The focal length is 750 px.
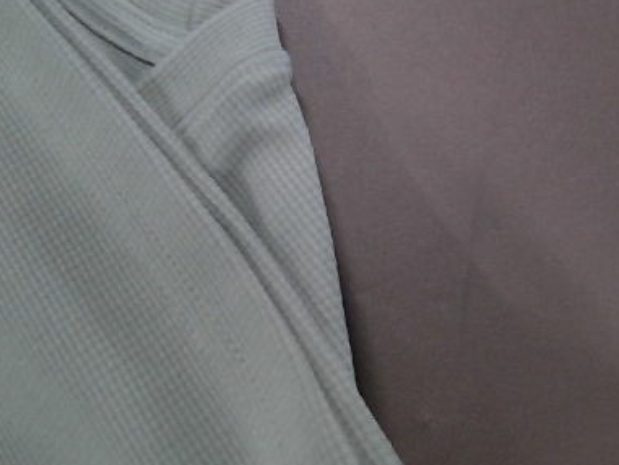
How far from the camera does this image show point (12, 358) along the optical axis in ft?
0.666

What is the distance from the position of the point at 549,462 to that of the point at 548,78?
0.094 m

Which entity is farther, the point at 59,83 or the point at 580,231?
the point at 59,83

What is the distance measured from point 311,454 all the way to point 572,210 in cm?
8.7

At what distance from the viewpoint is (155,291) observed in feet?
0.649

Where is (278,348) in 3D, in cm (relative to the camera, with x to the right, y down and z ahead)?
(-0.8, 2.8, 18.1)

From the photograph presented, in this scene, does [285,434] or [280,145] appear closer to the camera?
[285,434]

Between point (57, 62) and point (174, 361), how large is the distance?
0.291 feet

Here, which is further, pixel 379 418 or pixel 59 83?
pixel 59 83

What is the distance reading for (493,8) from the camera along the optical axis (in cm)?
19.6

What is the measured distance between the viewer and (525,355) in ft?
0.601

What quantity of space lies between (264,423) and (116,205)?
0.072m

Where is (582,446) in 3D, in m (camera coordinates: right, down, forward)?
(0.065, 0.051, 0.178)

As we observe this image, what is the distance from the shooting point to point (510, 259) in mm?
187

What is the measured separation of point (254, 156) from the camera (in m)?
0.197

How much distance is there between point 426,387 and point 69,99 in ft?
0.406

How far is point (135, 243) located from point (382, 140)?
0.071m

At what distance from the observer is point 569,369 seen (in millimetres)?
181

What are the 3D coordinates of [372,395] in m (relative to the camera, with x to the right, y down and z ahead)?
(0.016, 0.041, 0.187)

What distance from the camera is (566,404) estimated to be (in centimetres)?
18.0

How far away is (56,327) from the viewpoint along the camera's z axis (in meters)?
0.200
